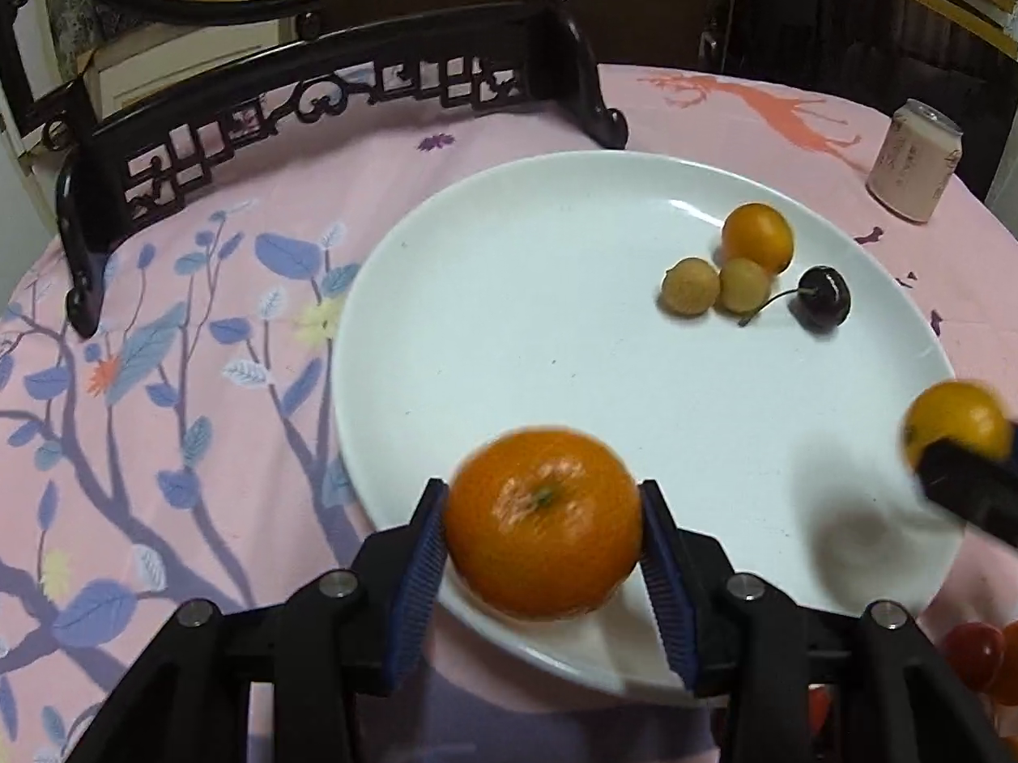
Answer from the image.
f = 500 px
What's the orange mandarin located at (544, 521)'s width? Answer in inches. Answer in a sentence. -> The span of the orange mandarin located at (544, 521) from edge to edge is 1.7 in.
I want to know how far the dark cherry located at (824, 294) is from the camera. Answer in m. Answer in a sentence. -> The depth of the dark cherry located at (824, 294) is 0.203 m.
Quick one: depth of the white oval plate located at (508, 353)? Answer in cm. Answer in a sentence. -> The z-distance from the camera to the white oval plate located at (508, 353) is 19.6 cm.
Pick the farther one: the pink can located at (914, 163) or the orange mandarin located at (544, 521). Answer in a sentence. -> Of the pink can located at (914, 163) and the orange mandarin located at (544, 521), the more remote from the camera is the pink can.
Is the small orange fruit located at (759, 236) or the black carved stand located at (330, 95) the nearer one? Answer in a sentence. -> For the small orange fruit located at (759, 236) versus the black carved stand located at (330, 95), closer to the camera is the small orange fruit.
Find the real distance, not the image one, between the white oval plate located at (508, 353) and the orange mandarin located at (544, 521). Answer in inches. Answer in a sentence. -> The distance separating the white oval plate located at (508, 353) and the orange mandarin located at (544, 521) is roughly 4.3 in.
